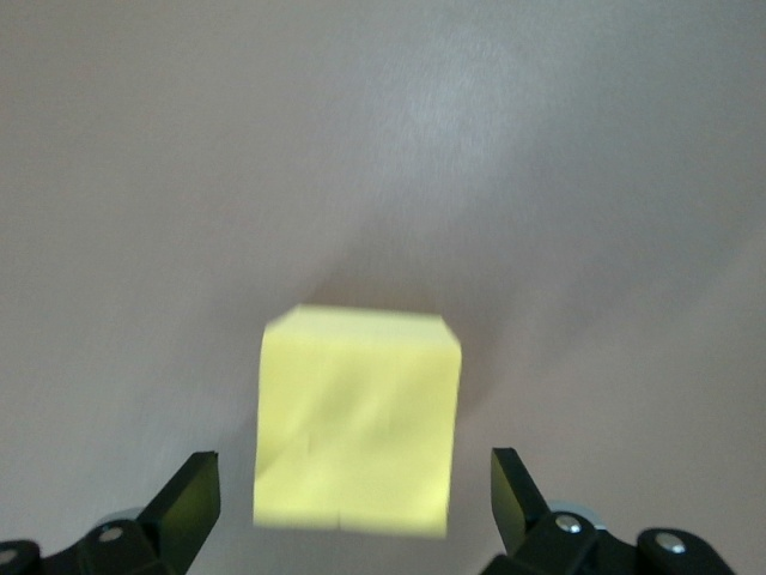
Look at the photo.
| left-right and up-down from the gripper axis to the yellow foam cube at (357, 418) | 0 cm right and 2 cm up. |
